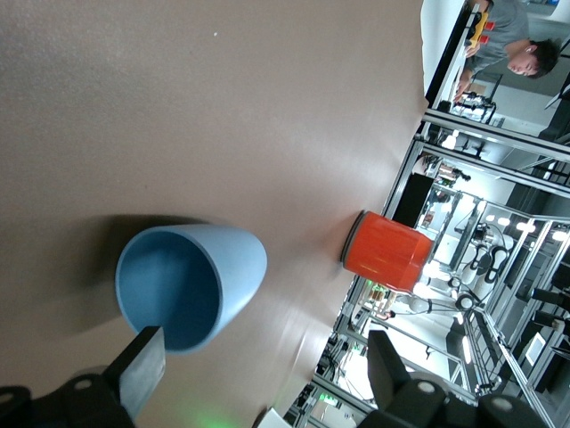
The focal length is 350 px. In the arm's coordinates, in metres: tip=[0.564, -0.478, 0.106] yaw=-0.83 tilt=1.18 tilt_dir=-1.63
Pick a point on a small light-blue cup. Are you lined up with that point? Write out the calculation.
Small light-blue cup: pixel (184, 278)
Spot straight below the gripper: (103, 253)
Offset right in the image: about 0.035 m
Offset up in the image: about -0.063 m
Image right, in the arm's axes = (cos(yaw), sin(yaw)) = (cos(-0.83), sin(-0.83)) = (0.675, -0.738)
Image up, in the arm's axes = (-sin(yaw), cos(yaw)) = (0.738, 0.675)
Move = offset right * image right + offset up * image up = 0.035 * (0.675, -0.738) + (-0.063) * (0.738, 0.675) = (-0.023, -0.068) m
Target = tip + move = (0.564, -0.478) + (-0.023, -0.068) = (0.541, -0.546) m
Length of the move = sqrt((-0.023)^2 + (-0.068)^2) = 0.072 m
Lined up (within 0.02 m)? 0.072 >= 0.02, so no
